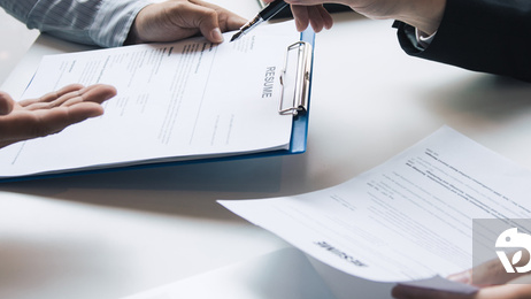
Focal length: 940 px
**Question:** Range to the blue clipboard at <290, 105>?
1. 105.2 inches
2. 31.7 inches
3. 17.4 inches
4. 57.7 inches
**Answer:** 2

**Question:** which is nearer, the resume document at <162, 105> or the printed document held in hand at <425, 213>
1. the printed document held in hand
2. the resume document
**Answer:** 1

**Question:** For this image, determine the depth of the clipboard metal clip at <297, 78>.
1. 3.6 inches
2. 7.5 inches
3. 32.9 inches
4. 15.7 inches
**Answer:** 3

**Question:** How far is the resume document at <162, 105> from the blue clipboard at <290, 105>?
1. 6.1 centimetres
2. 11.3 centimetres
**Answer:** 2

